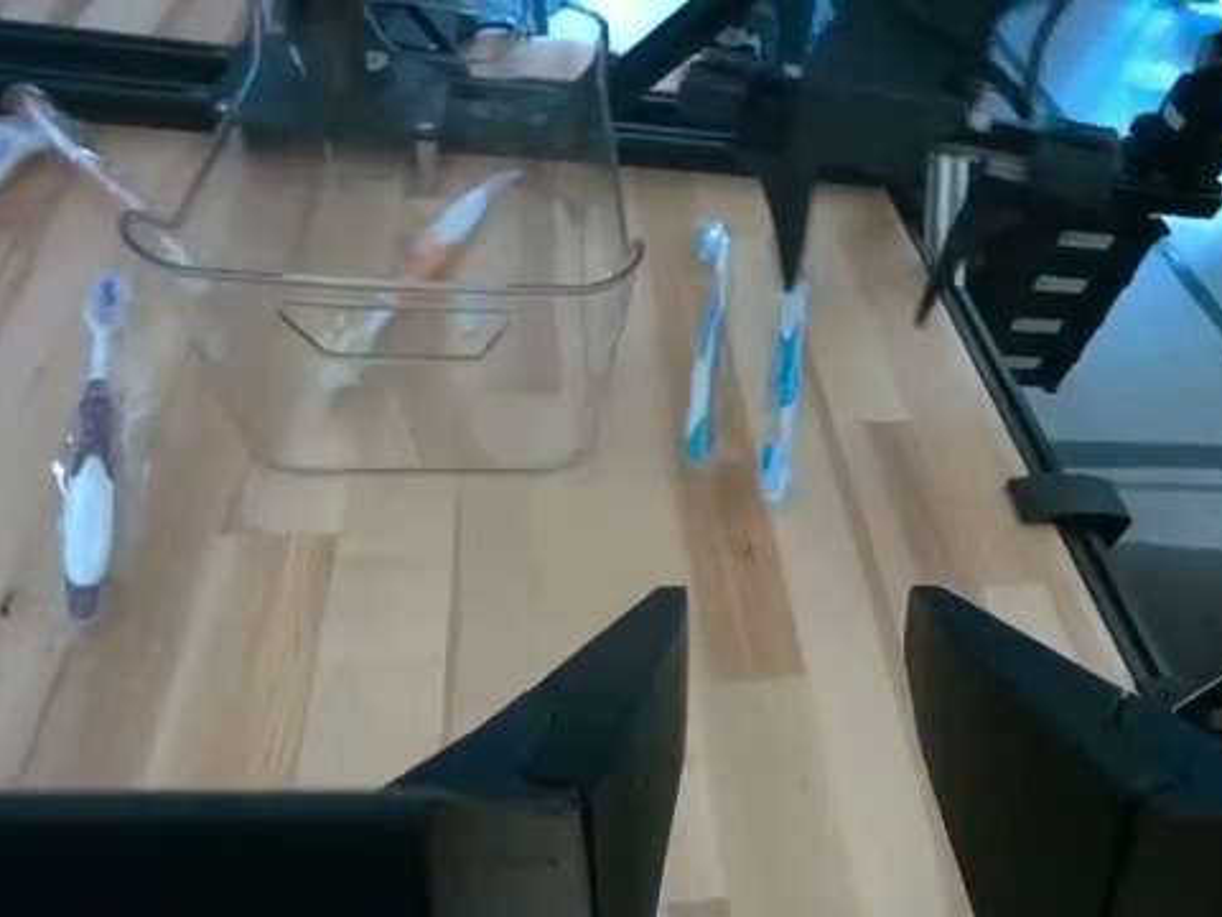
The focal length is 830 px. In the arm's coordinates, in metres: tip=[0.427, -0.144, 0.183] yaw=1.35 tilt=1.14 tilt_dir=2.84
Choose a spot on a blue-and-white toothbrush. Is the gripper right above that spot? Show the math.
Blue-and-white toothbrush: at (785, 416)
Going straight down, the gripper lands: below the image
Error right in the image ≈ 0.041 m
Error up in the image ≈ 0.238 m
Image right, in the arm's axes = (cos(yaw), sin(yaw)) = (cos(1.35), sin(1.35)) = (0.219, 0.976)
Image up, in the arm's axes = (-sin(yaw), cos(yaw)) = (-0.976, 0.219)
Move = error right · image right + error up · image up = 0.041 · (0.219, 0.976) + 0.238 · (-0.976, 0.219) = (-0.223, 0.092) m
New position = tip + move = (0.427, -0.144) + (-0.223, 0.092) = (0.204, -0.052) m
Length of the move = √((-0.223)² + 0.092²) = 0.241 m
Lined up (within 0.02 m)? 0.241 ≥ 0.02, so no
